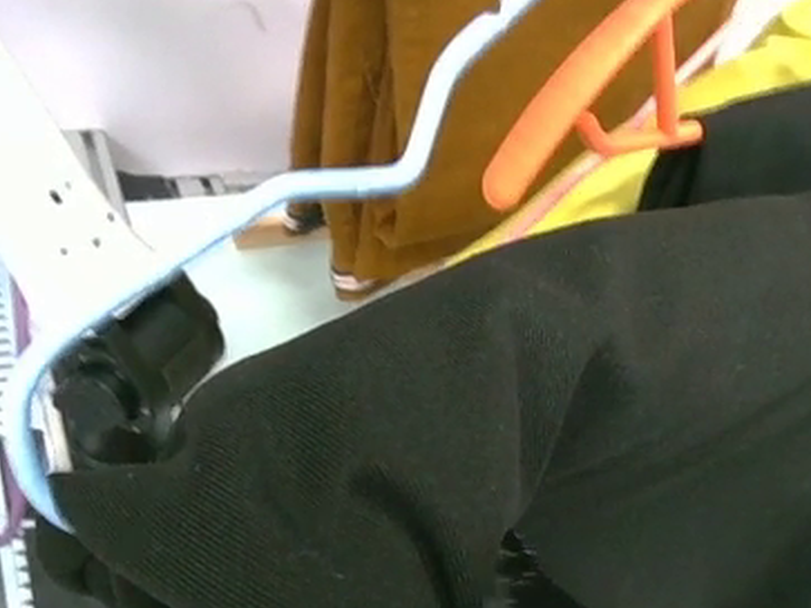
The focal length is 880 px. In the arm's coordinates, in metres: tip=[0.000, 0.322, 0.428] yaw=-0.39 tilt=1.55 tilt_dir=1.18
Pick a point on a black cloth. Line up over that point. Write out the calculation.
Black cloth: at (762, 372)
Going straight down, the gripper lands at: (440, 522)
Offset right in the image ≈ 0.062 m
Offset up in the image ≈ 0.035 m
Image right, in the arm's axes = (cos(yaw), sin(yaw)) = (cos(-0.39), sin(-0.39)) = (0.925, -0.380)
Image up, in the arm's axes = (-sin(yaw), cos(yaw)) = (0.380, 0.925)
Move = offset right × image right + offset up × image up = 0.062 × (0.925, -0.380) + 0.035 × (0.380, 0.925) = (0.071, 0.009) m
Target = tip + move = (0.000, 0.322) + (0.071, 0.009) = (0.071, 0.331) m
Distance to move = √(0.071² + 0.009²) = 0.072 m
Already lined up (within 0.02 m)? 0.072 ≥ 0.02, so no
